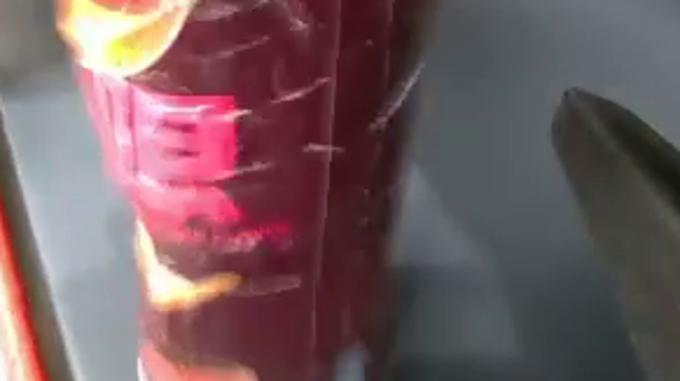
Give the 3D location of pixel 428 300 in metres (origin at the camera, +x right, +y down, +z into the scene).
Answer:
(0.026, 0.034, 0.251)

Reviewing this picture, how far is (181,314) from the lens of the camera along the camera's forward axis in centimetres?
14.8

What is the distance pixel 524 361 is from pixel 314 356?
0.329 feet

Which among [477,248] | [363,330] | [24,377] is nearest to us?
[363,330]

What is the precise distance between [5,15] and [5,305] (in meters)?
0.152

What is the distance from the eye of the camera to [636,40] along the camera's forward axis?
0.335 meters

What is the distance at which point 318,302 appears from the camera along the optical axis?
14.7 centimetres

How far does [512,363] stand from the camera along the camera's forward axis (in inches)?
9.44

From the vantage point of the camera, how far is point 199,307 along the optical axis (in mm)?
144

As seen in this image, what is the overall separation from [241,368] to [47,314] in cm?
10.2

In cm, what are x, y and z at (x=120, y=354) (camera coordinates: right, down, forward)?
(-6.6, 4.9, 22.6)

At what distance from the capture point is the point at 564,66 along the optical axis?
1.061ft

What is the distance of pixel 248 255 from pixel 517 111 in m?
0.197

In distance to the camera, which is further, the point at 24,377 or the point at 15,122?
the point at 15,122

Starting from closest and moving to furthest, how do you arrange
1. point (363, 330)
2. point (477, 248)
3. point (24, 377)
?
point (363, 330) < point (24, 377) < point (477, 248)

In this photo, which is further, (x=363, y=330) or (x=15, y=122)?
(x=15, y=122)

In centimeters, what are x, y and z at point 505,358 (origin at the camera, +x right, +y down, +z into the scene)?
(4.7, 4.9, 24.1)

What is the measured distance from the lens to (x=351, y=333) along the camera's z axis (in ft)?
0.532

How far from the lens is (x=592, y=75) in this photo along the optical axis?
32.0 cm

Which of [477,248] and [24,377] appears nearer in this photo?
[24,377]

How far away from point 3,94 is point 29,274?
0.289 ft

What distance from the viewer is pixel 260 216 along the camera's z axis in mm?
124
